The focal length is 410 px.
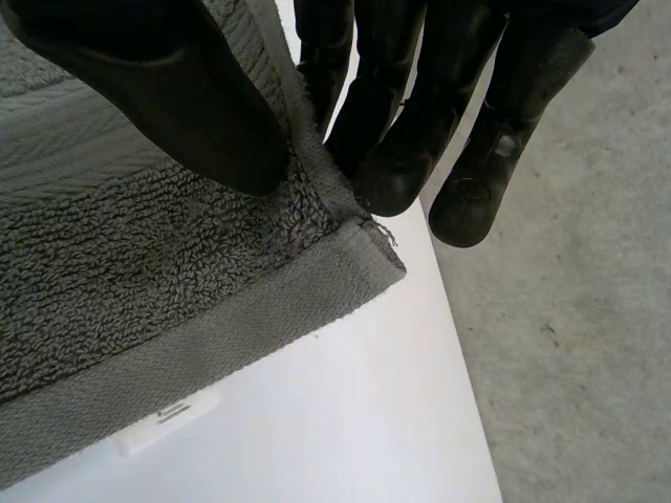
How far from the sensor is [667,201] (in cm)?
40.3

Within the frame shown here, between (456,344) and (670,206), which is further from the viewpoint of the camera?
(456,344)

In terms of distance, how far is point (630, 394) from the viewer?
43.3cm

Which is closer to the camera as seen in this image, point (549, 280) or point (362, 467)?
point (362, 467)

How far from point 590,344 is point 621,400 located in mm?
65

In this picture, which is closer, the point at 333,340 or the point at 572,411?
the point at 333,340

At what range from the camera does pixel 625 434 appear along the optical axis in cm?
43.9

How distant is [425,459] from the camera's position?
0.401m

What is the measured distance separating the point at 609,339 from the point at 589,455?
0.449 feet

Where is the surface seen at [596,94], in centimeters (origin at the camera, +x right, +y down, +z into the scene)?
(27.6, -16.0, 42.7)

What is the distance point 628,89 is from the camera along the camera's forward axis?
41.1cm

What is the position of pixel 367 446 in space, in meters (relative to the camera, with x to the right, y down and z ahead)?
(0.030, 0.165, 0.341)

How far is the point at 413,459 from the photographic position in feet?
1.268

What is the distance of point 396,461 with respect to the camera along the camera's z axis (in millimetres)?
366

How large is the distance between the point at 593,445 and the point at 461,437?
0.144 metres

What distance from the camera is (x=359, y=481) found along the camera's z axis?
0.327 meters

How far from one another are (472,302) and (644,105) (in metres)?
0.272

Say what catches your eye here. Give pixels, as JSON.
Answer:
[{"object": "small white label", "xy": [167, 416]}, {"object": "towel", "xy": [126, 282]}]
